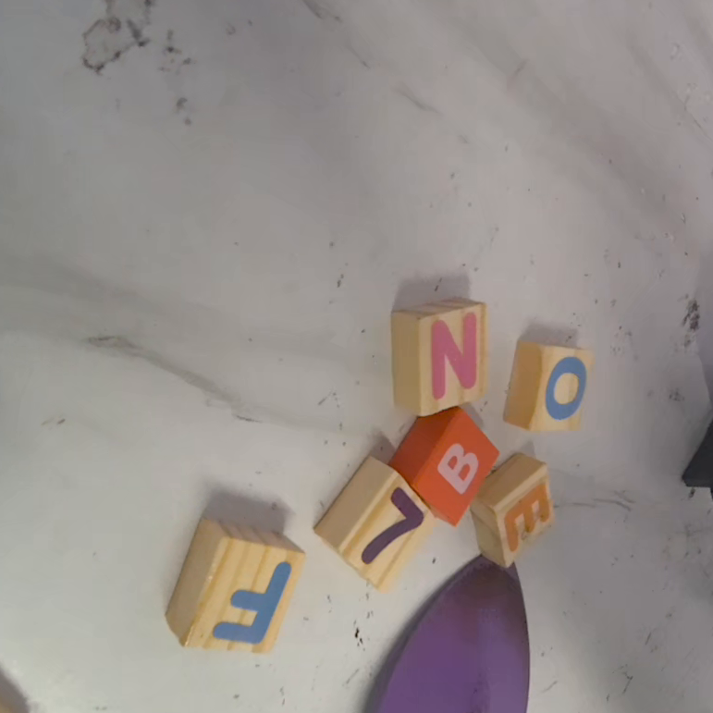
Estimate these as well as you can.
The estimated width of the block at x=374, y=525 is 0.03 m.
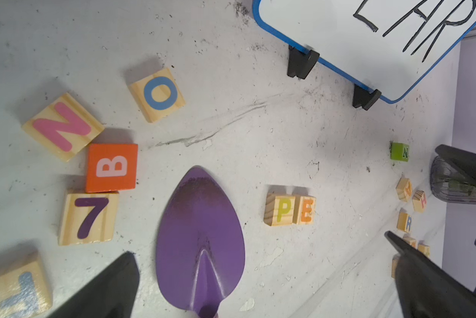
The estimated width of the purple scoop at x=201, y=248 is 0.08 m.
